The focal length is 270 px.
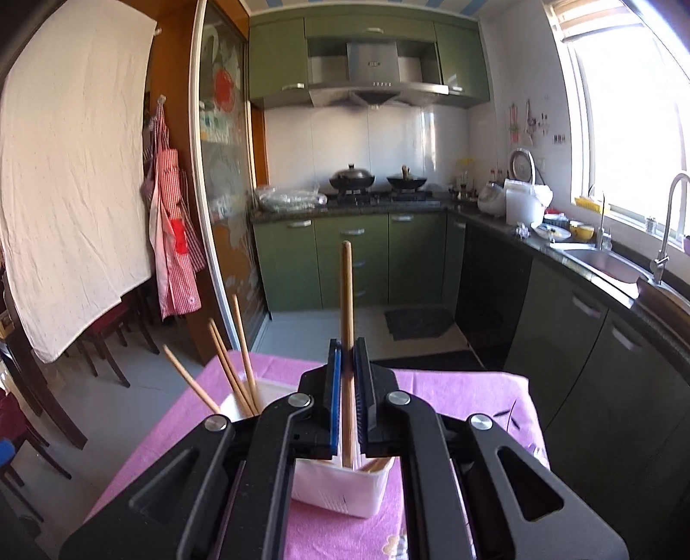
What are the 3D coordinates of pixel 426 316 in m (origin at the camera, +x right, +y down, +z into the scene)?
(0.602, 0.233, 1.836)

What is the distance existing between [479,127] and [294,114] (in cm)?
151.6

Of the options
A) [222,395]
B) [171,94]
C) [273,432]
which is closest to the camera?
[273,432]

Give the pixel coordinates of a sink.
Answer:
[604,262]

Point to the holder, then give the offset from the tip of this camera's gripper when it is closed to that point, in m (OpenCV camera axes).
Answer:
[345,486], offset (0.001, 0.117, 0.029)

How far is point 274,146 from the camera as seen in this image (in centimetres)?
190.2

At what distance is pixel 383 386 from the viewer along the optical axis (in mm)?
87

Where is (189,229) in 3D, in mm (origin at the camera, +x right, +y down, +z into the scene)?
(-706, -251, 1057)

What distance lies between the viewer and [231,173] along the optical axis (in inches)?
53.20

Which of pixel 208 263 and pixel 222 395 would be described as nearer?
pixel 222 395

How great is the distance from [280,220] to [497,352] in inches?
57.57

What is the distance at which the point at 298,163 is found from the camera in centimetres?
195.8

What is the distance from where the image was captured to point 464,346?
1514mm

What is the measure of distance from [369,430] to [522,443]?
35.5 cm

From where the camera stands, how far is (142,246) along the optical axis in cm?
97.2

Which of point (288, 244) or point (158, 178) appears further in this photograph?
point (288, 244)

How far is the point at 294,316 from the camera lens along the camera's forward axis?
1949 mm

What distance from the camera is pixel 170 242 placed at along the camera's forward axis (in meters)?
0.998

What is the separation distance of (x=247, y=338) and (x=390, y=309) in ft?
3.440
